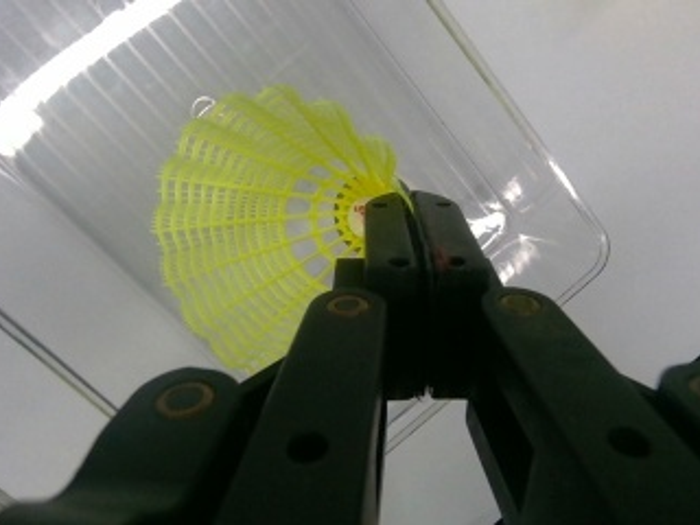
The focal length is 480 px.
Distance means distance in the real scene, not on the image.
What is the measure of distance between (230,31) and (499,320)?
0.581ft

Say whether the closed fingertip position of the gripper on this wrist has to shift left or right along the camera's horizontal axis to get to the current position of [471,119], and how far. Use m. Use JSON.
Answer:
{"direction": "right", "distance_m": 0.043}

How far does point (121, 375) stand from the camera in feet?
0.74

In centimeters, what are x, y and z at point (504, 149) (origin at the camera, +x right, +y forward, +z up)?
(7.2, 21.8, 5.3)

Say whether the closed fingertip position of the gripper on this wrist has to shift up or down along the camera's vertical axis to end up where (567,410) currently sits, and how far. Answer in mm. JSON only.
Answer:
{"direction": "down", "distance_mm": 22}

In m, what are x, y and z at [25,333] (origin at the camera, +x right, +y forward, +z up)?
(-0.142, 0.218, -0.031)

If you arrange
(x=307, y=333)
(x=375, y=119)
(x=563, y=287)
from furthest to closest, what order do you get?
(x=563, y=287), (x=375, y=119), (x=307, y=333)

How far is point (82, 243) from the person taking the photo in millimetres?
212

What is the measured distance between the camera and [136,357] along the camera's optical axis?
0.23 meters

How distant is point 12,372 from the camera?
0.22 m

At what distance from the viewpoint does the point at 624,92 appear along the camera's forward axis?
21.6 centimetres

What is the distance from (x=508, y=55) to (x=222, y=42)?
12.4cm

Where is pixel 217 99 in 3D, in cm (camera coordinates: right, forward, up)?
(-5.5, 20.4, 6.8)

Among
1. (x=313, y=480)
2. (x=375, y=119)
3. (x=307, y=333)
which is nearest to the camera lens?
(x=313, y=480)

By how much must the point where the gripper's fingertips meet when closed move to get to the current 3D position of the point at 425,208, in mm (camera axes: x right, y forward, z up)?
(7, 12, 9)

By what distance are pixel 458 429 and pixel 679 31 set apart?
0.734ft

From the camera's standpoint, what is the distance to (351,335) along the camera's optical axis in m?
0.07

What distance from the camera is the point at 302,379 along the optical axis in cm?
6.4

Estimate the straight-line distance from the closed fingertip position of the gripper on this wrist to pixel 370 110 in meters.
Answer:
0.12

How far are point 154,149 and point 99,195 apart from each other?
0.100 ft

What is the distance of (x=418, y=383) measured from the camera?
0.297 feet

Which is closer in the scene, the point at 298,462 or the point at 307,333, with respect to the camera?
the point at 298,462

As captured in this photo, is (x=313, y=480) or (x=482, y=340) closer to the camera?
(x=313, y=480)

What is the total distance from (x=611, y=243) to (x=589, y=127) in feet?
0.20

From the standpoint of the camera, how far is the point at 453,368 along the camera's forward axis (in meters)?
0.09

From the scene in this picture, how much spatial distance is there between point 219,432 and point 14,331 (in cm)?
20.8
